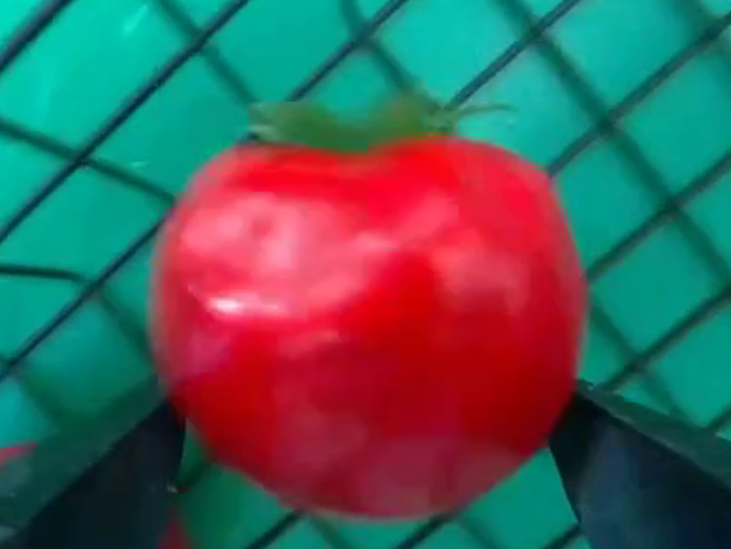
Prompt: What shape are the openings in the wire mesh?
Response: They look like diamonds, formed by the crossing diagonal wires.

Prompt: Please tell me whether point (x=55, y=219) or the glossy red tomato seen at (x=363, y=328) is farther from the camera.
Response: Point (x=55, y=219)

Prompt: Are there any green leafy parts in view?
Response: Yes, at the top of the tomato.

Prompt: From where the camera is, is point (x=386, y=534) the more distant one compared to point (x=530, y=262)? (yes/no)
Response: Yes

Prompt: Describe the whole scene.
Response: A shiny red tomato with a green leafy top fills the middle of the view, between two dark gripper fingers at the lower left and lower right. Behind it is a dark wire mesh casting shadows on a teal green surface. A bit of something red shows at the lower left, and the picture is somewhat blurry.

